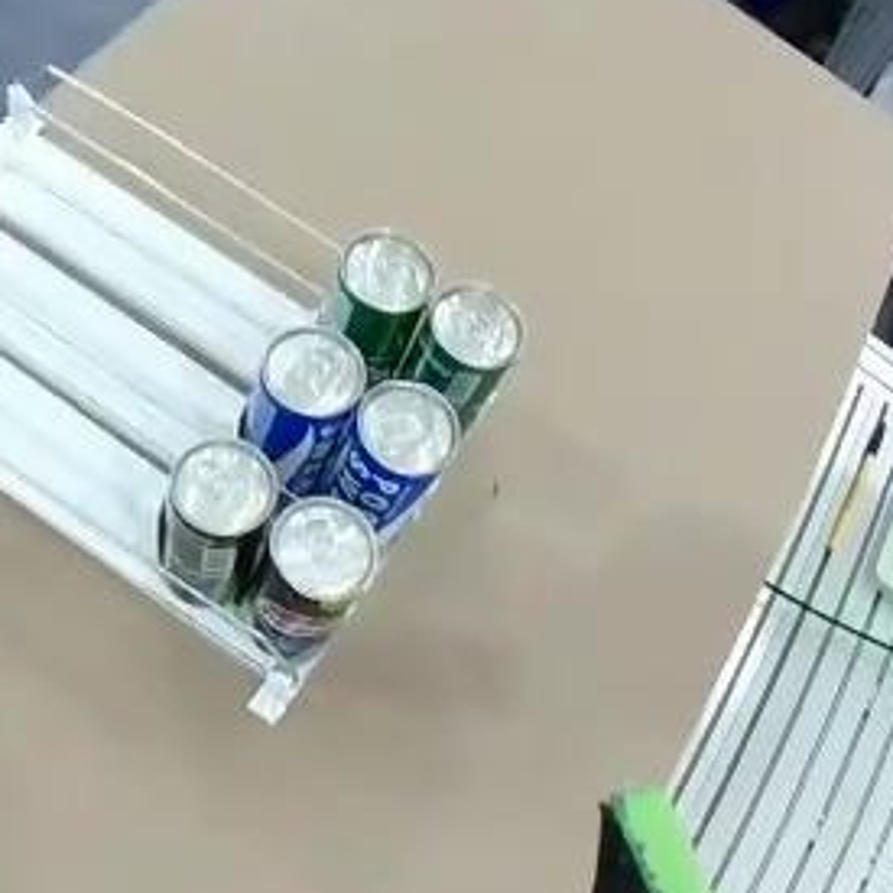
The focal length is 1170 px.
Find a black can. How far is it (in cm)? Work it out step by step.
Position in the image: (225, 482)
Edges: (165, 506), (262, 533)
Apparent size = sqrt((262 - 165)**2 + (533 - 506)**2) = 101 px
Physical size ~ 4.8 cm
Depth = focal length * physical size / apparent size = 1170 * 4.8 / 101 = 55.6 cm
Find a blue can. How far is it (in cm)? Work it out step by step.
Position in the image: (310, 381)
Edges: (253, 389), (346, 428)
Apparent size = sqrt((346 - 253)**2 + (428 - 389)**2) = 101 px
Physical size ~ 5.0 cm
Depth = focal length * physical size / apparent size = 1170 * 5.0 / 101 = 57.9 cm
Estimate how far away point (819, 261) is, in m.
0.858
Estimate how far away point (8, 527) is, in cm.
65.9
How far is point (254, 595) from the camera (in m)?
0.610
